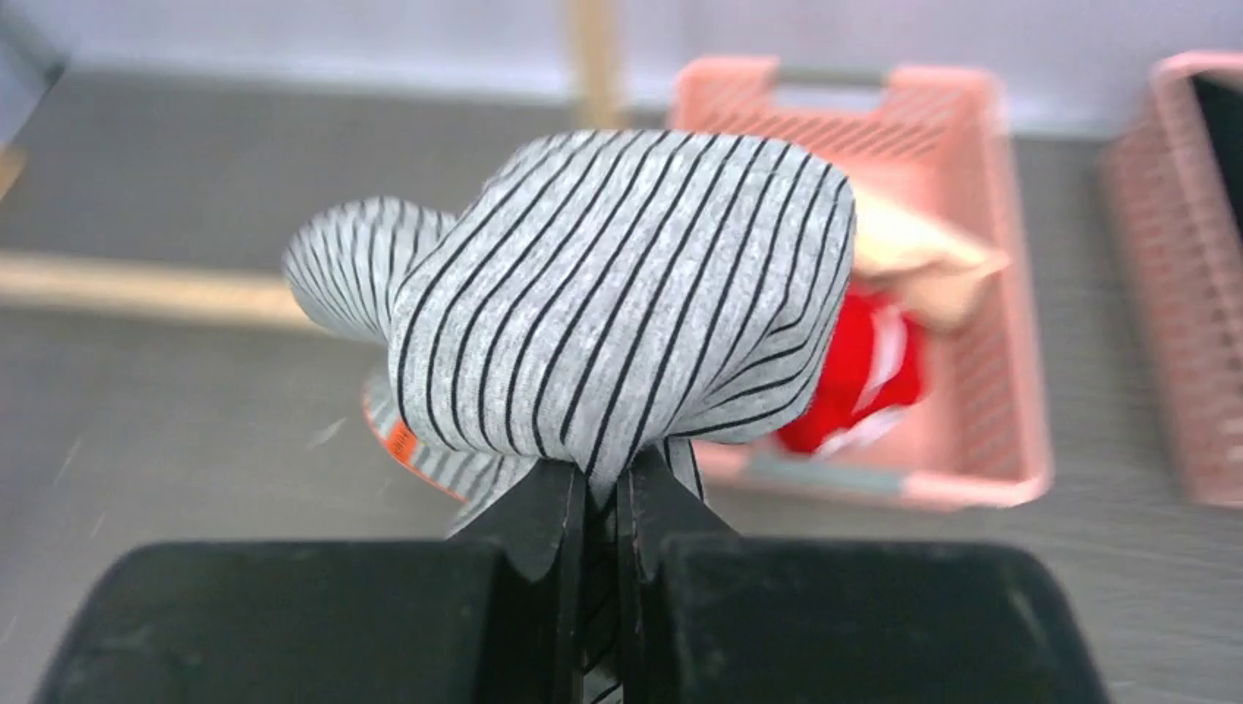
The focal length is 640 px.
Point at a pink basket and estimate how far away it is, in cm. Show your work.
Location: (1176, 228)
Edge pixels: (1174, 57), (1174, 449)
Size in the image = 449 − 57 = 392 px
Physical size ≈ 25.4 cm
Distance from the camera = focal length × physical size ÷ size in the image = 640 × 25.4 ÷ 392 = 41.5 cm
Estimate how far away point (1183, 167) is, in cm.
38.4
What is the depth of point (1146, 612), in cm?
34.8
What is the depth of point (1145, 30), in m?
0.45
